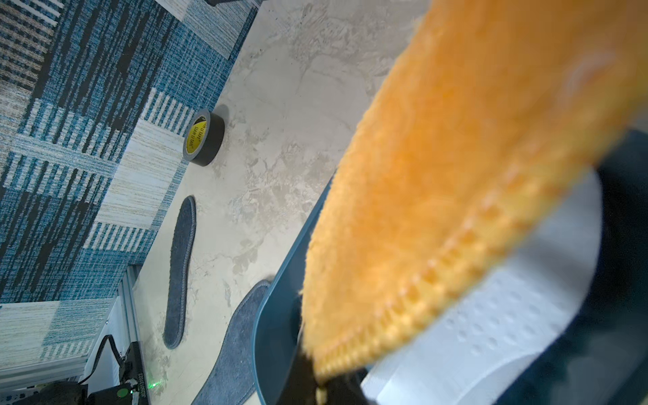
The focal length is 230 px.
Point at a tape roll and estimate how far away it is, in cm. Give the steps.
Pixel: (203, 137)
Edges: (193, 162), (214, 114)
Size in pixels = √((214 − 193)² + (162 − 114)²) = 52 px
Physical size ≈ 9.9 cm
Depth = focal length × physical size / size in pixels = 230 × 9.9 / 52 = 43.8 cm
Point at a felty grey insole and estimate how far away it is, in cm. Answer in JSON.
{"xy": [185, 225], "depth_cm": 45.1}
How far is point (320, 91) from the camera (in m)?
0.313
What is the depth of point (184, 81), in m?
0.526
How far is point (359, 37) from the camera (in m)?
0.292
